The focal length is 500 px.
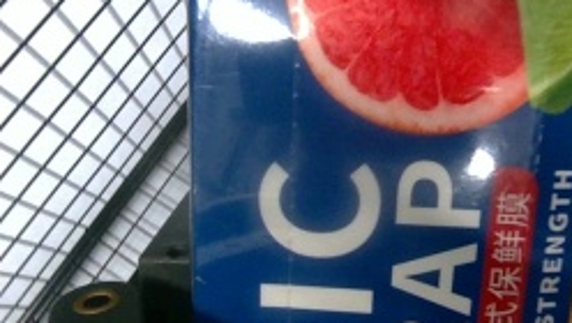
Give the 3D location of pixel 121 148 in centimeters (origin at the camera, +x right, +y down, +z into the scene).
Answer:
(-7.0, -0.5, 22.1)

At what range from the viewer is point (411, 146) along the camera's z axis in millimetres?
53

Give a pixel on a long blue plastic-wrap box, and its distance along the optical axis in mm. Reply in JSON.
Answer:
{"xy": [388, 199], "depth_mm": 54}

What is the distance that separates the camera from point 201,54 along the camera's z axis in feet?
0.182

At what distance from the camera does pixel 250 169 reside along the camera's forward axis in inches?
2.20

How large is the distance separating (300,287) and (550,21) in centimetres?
3.9

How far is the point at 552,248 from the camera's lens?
0.174ft

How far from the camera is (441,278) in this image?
0.178 ft

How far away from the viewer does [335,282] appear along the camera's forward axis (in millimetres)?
56

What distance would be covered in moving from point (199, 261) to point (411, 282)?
0.024m

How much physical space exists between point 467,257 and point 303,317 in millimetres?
20

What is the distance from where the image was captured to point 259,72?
5.4 centimetres

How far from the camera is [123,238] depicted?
21.1 centimetres

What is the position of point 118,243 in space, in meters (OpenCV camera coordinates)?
(-0.069, 0.034, 0.211)
